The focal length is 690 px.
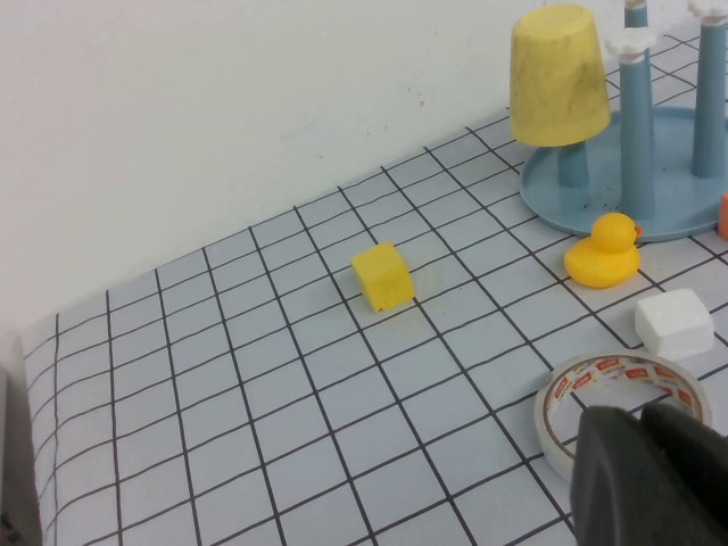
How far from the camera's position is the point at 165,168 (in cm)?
62.9

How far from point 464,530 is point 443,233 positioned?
27.6cm

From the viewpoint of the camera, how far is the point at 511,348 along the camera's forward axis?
0.467m

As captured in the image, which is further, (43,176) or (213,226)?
(213,226)

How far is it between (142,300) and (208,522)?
0.269 meters

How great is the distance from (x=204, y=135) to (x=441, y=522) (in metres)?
0.406

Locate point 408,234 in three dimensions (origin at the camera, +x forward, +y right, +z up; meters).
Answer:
(0.602, 0.037, 0.040)

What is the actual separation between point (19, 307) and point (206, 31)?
304 millimetres

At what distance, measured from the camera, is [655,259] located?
496 millimetres

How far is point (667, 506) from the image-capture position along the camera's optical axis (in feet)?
0.269

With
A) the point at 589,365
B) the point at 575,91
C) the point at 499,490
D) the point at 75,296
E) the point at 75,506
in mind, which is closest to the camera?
the point at 499,490

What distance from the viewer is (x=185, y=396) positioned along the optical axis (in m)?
0.518

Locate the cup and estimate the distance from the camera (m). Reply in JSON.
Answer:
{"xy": [556, 74], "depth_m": 0.509}

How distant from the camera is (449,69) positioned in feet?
2.260

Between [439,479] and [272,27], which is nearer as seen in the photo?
[439,479]

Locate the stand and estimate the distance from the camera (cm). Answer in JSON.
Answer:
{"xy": [637, 193], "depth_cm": 52.0}

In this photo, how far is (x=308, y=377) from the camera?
49.8cm

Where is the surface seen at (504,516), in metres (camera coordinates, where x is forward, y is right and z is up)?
(0.376, 0.075, -0.128)

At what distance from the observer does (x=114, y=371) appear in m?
0.564
